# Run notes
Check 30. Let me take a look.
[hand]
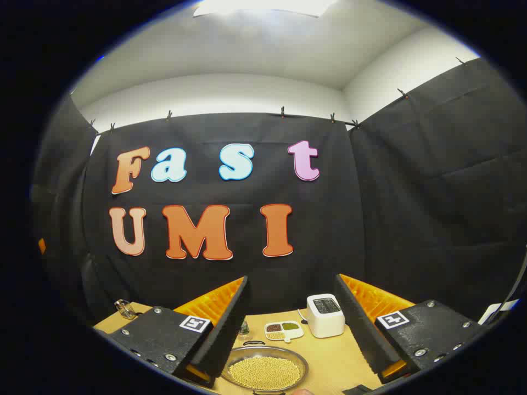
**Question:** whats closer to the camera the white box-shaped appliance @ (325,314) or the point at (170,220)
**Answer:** The white box-shaped appliance @ (325,314)

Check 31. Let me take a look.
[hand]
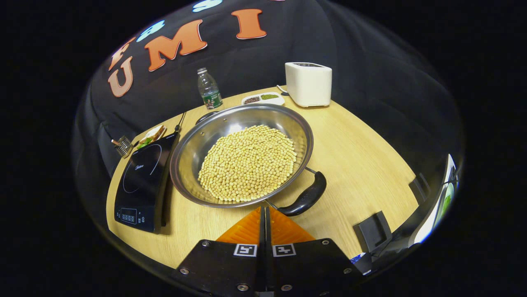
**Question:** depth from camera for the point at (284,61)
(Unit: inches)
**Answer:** 21.6 inches

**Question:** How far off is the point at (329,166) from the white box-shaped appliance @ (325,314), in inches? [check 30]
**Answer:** 35.5 inches

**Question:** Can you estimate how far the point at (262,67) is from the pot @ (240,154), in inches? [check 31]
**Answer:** 23.4 inches

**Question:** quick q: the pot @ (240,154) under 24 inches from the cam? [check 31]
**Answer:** Yes

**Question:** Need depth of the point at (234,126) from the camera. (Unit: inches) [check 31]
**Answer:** 11.8 inches

